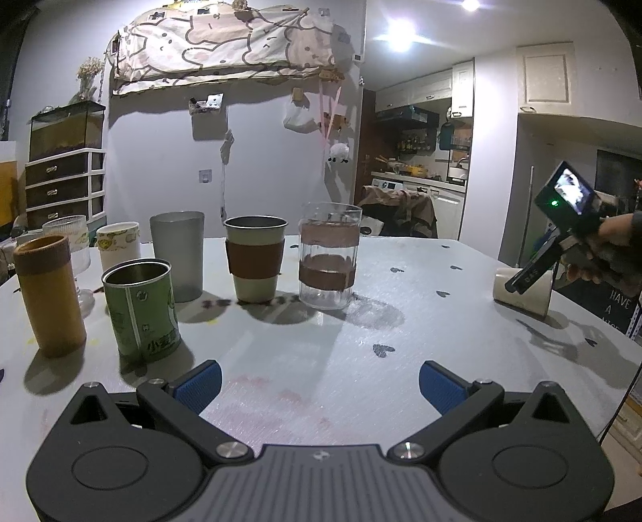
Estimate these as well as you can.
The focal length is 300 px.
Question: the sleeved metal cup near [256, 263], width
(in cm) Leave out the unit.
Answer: 7.1

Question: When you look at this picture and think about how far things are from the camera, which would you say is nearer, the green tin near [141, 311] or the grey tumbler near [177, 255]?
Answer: green tin

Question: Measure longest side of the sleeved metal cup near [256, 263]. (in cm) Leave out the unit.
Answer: 12.3

